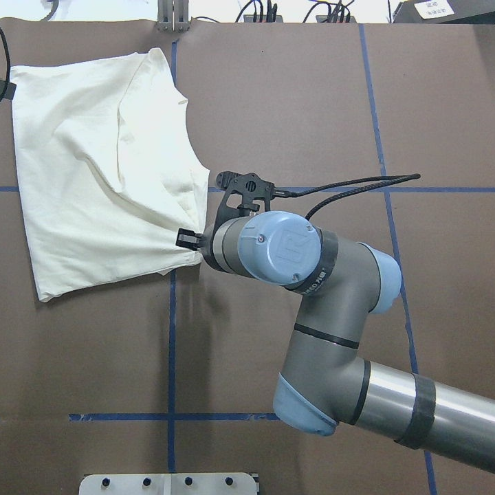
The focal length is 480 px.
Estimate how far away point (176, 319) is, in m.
0.813
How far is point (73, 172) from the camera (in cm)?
89.1
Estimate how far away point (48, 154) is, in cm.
90.1
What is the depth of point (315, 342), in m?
0.536
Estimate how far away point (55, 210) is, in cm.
85.9
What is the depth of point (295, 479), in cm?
72.8
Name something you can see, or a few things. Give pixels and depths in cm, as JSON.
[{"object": "aluminium frame post", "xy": [172, 15], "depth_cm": 99.0}]
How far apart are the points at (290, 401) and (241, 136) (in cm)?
55.9
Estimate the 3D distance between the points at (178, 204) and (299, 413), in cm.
44.9
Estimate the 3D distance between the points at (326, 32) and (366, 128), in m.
0.248
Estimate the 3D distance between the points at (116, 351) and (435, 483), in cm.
53.2
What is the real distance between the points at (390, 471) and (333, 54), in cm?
80.3
